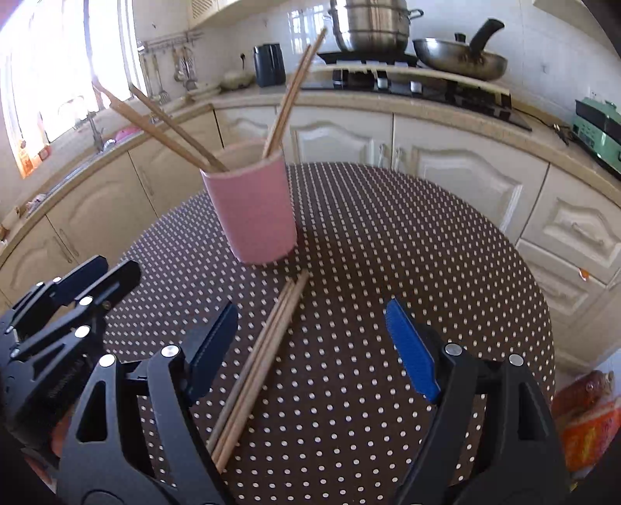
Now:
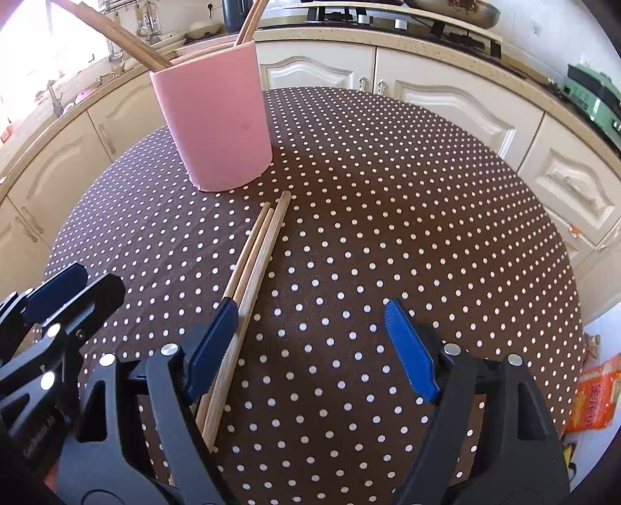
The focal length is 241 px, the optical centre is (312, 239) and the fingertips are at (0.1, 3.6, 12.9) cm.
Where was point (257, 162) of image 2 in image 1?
[284, 245]
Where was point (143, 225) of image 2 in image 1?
[193, 282]
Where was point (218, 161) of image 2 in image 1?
[254, 244]
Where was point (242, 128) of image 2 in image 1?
[272, 222]
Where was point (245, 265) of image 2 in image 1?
[272, 324]
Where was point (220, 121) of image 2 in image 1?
[256, 218]
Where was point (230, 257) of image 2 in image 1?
[262, 317]
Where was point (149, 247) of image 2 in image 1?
[199, 302]
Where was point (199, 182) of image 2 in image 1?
[239, 256]
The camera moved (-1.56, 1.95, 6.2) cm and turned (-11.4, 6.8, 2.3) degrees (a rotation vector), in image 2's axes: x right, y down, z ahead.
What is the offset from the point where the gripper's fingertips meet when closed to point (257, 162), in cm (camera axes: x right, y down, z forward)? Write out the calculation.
Same point in image 1: (284, 245)
Lens distortion: too large to triangulate
Estimated depth: about 18.5 cm
Right of the camera: about -4.5 cm
Down from the camera: about -6.2 cm
Offset = (right, down, depth) - fingertips = (-4.5, -6.2, 18.5) - (0.1, 3.6, 12.9) = (-4.6, -9.8, 5.6) cm
Between the fingers? no
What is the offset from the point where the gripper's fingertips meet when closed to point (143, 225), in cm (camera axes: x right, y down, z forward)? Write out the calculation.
Same point in image 1: (193, 282)
Lens distortion: too large to triangulate
Estimated depth: about 16.9 cm
Right of the camera: about -14.5 cm
Down from the camera: about -1.2 cm
Offset = (right, down, depth) - fingertips = (-14.5, -1.2, 16.9) - (0.1, 3.6, 12.9) = (-14.6, -4.8, 4.0) cm
Between the fingers? no
